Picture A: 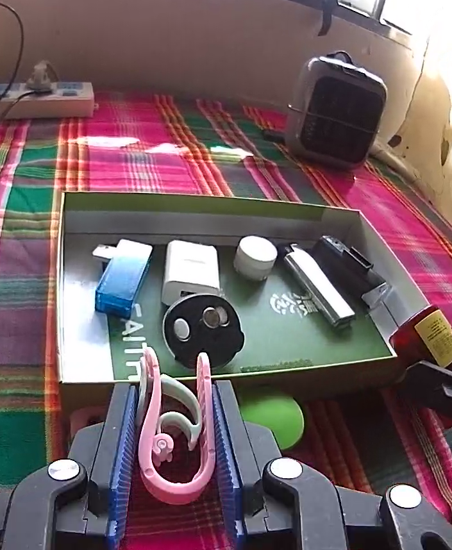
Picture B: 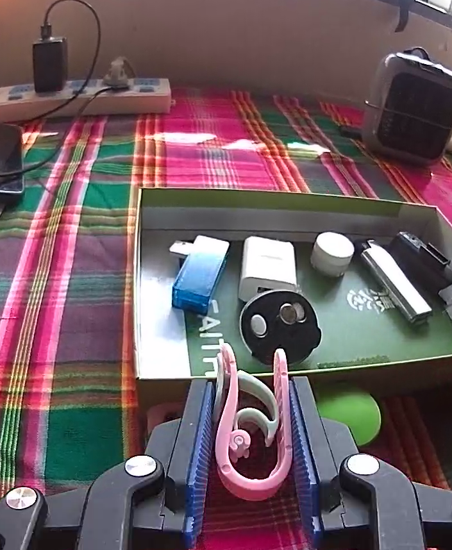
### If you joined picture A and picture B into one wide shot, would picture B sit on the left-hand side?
yes

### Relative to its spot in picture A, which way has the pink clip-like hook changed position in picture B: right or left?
right

